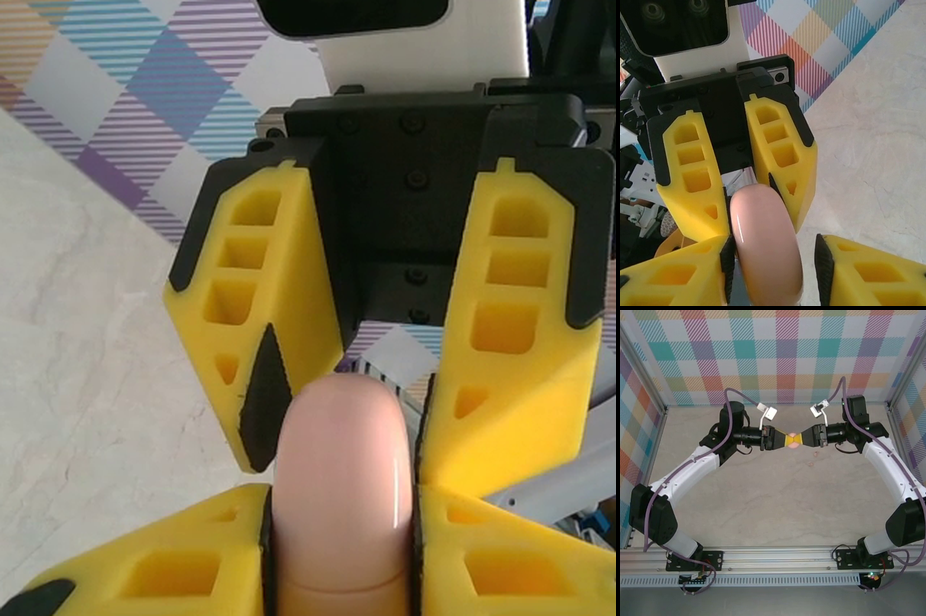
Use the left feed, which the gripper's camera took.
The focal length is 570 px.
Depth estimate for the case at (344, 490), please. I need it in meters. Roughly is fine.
0.07 m
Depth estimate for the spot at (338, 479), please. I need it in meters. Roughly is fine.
0.07 m
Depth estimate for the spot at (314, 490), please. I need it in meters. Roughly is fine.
0.07 m
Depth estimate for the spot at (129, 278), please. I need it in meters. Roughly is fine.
0.58 m
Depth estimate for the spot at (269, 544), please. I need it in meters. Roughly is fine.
0.08 m
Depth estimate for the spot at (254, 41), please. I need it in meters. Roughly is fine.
0.60 m
